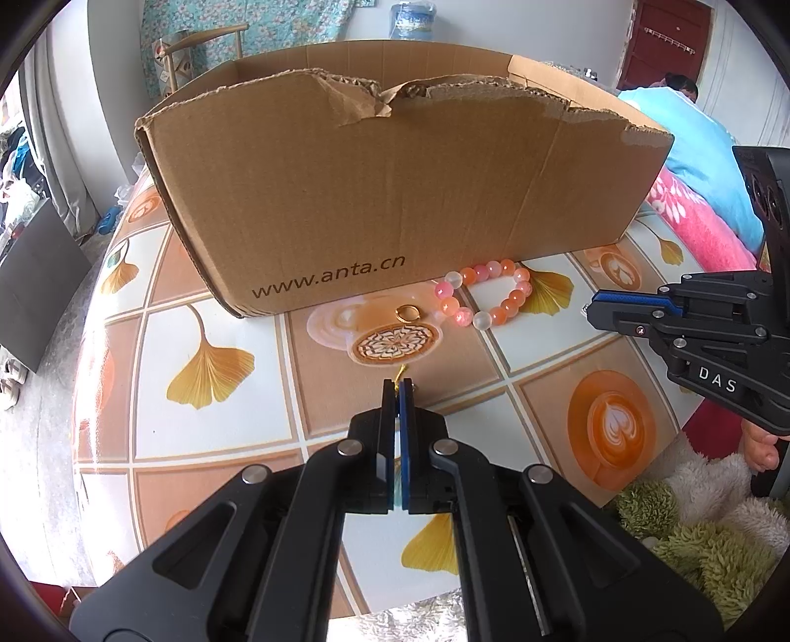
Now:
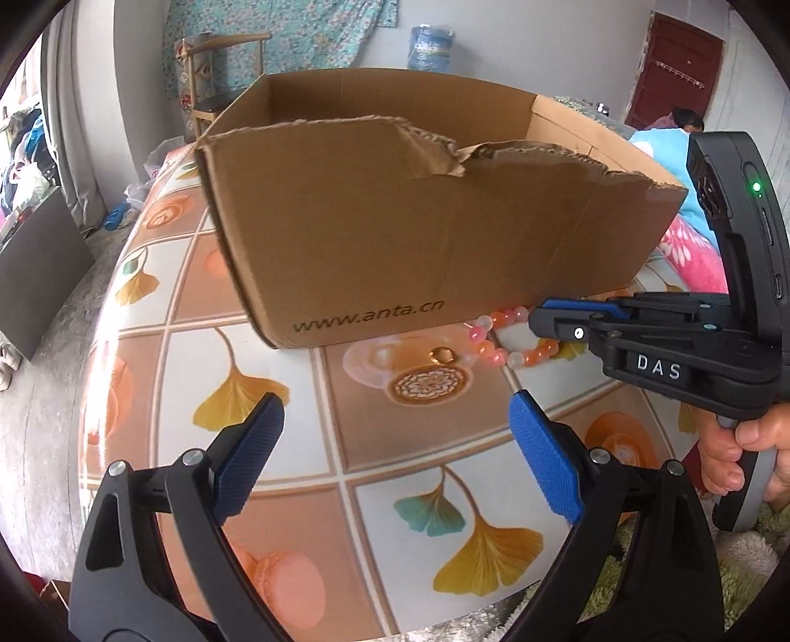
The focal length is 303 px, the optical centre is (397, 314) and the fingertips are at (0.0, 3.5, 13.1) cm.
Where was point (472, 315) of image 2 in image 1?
[441, 272]
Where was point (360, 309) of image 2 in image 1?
[316, 269]
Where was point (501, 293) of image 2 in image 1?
[470, 248]
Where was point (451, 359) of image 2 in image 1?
[418, 316]
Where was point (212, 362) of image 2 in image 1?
[184, 337]
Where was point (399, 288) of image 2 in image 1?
[352, 244]
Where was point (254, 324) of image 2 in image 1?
[215, 293]
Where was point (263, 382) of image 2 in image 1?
[230, 352]
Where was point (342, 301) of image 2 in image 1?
[296, 263]
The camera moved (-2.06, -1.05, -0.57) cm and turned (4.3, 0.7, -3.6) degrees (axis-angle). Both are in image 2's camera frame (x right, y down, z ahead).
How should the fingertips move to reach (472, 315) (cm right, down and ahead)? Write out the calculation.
In image 1: (441, 272)
Lens distortion: small
Without the rotation = (441, 272) rotated by (-4.3, -0.7, 3.6) degrees = (439, 298)
Disparity in x = 439 - 472 = -33 px
Pixels from centre = 439 - 397 = 42 px
Depth = (focal length * move right - pixels from centre * move ahead) / disparity = (303 * (-2.06) - 42 * (-0.57)) / (-33) = (-624.18 - (-23.94)) / (-33) = -600.24 / (-33) = 18.2 cm
Right of the camera = (x - centre x) * depth / focal length = (472 - 397) * 18.2 / 303 = 4.5 cm
Down from the camera = (y - centre y) * depth / focal length = (315 - 314) * 18.2 / 303 = 0.1 cm
Offset = (right, down, depth) - fingertips = (4.5, 0.1, 18.2) - (0.0, 3.5, 13.1) = (4.5, -3.4, 5.1) cm
Between the fingers? no
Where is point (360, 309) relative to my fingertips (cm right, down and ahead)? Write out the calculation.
In image 1: (316, 269)
Lens distortion: small
Without the rotation = (316, 269) rotated by (-4.3, -0.7, 3.6) degrees = (315, 287)
Disparity in x = 315 - 360 = -45 px
Pixels from centre = 315 - 397 = -82 px
Depth = (focal length * move right - pixels from centre * move ahead) / disparity = (303 * (-2.06) - (-82) * (-0.57)) / (-45) = (-624.18 - 46.74) / (-45) = -670.92 / (-45) = 14.9 cm
Right of the camera = (x - centre x) * depth / focal length = (360 - 397) * 14.9 / 303 = -1.8 cm
Down from the camera = (y - centre y) * depth / focal length = (309 - 314) * 14.9 / 303 = -0.2 cm
Offset = (right, down, depth) - fingertips = (-1.8, -0.2, 14.9) - (0.0, 3.5, 13.1) = (-1.8, -3.7, 1.8) cm
Between the fingers? no
